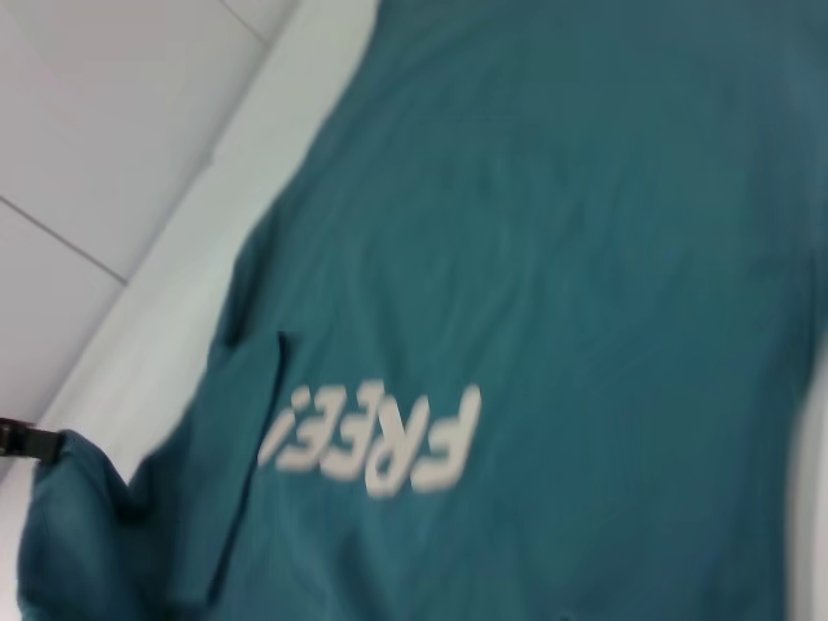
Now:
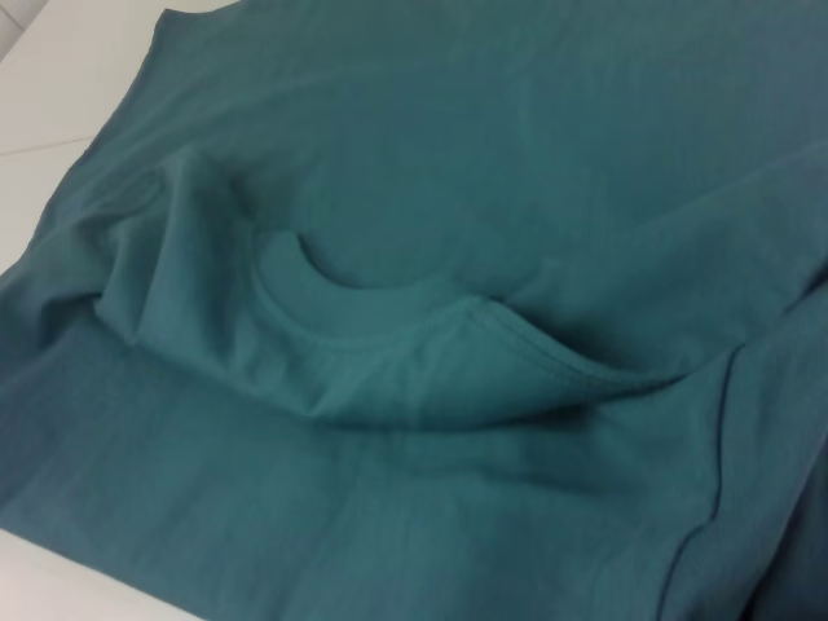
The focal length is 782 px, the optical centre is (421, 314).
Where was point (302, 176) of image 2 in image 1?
[496, 77]
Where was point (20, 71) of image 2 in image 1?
[274, 82]
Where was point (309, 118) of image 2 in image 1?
[499, 38]
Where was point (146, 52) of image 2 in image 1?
[370, 37]
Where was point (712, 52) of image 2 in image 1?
out of view
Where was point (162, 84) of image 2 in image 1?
[385, 54]
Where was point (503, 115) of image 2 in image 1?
out of view
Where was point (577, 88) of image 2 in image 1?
out of view
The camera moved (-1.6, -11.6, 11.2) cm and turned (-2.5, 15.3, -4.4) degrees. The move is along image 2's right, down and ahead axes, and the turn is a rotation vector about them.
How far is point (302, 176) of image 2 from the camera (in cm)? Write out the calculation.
Same point in image 1: (496, 77)
Lens distortion: small
Corrected for the turn = (496, 77) rotated by (2.5, -15.3, 4.4) degrees = (305, 36)
Parallax in y = 36 - 176 = -140 px
Pixels from centre = 36 - 314 = -278 px
Depth = (focal length · move down - pixels from centre · move ahead) / parallax = (782 · (-11.6) - (-278) · 11.2) / (-140) = (-9071.2 - (-3113.6)) / (-140) = -5957.6 / (-140) = 42.6 cm
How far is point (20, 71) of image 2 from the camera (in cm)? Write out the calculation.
Same point in image 1: (274, 82)
Lens distortion: small
Corrected for the turn = (274, 82) rotated by (2.5, -15.3, 4.4) degrees = (59, 1)
Parallax in y = 1 - 71 = -70 px
Pixels from centre = 1 - 314 = -313 px
Depth = (focal length · move down - pixels from centre · move ahead) / parallax = (782 · (-11.6) - (-313) · 11.2) / (-70) = (-9071.2 - (-3505.6)) / (-70) = -5565.6 / (-70) = 79.5 cm
